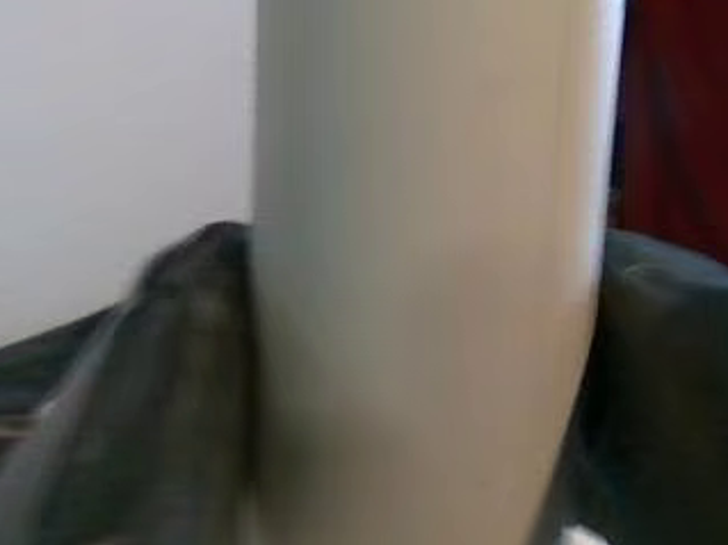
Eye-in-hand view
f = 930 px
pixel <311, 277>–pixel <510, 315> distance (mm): 16
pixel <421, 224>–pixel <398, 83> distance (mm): 11
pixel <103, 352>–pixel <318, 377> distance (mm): 18
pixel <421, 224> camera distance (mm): 72
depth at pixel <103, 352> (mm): 73
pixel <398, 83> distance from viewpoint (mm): 69
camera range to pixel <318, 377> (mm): 77
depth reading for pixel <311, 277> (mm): 76
